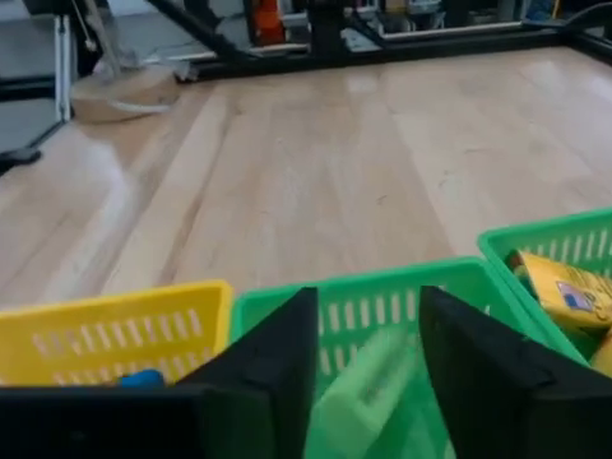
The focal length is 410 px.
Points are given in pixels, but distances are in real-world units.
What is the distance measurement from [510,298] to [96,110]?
1.760ft

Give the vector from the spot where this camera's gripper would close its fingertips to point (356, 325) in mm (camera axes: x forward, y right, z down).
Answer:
(73, 6, 23)

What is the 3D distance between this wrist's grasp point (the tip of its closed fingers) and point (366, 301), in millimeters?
74

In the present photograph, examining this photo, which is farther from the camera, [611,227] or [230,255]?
[230,255]

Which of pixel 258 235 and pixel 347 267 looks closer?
pixel 347 267

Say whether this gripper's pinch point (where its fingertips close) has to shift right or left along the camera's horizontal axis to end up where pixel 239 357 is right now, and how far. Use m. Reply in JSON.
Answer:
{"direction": "left", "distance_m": 0.027}

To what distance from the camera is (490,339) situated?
0.235 feet

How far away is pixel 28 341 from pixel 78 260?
0.436 ft

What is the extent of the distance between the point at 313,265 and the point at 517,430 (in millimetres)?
216

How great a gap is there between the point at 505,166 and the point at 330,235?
0.172 metres

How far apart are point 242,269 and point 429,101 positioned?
32.9cm

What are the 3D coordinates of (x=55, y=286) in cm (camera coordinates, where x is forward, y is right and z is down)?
(28.8, -17.0, 3.9)

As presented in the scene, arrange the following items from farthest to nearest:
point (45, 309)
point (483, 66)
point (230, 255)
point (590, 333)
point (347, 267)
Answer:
1. point (483, 66)
2. point (230, 255)
3. point (347, 267)
4. point (45, 309)
5. point (590, 333)

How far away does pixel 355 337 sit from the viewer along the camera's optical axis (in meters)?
0.183

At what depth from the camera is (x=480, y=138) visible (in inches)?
15.49

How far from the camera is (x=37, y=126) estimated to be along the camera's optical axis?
56.1 cm

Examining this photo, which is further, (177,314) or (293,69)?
(293,69)

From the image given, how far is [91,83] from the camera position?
0.567 metres

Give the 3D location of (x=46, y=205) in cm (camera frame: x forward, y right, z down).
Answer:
(38.2, -23.3, -2.1)

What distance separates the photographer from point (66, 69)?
1.911 feet

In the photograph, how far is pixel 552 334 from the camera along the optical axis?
0.140 metres

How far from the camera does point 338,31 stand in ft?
2.009

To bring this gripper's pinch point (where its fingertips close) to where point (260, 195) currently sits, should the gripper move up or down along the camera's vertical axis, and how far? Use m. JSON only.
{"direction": "up", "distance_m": 0.048}

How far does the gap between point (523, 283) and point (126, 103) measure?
1.648 feet

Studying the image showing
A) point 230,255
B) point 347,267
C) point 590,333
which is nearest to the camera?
point 590,333

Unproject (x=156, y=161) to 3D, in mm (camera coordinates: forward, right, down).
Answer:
(431, -153, -70)

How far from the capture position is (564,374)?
0.194 feet
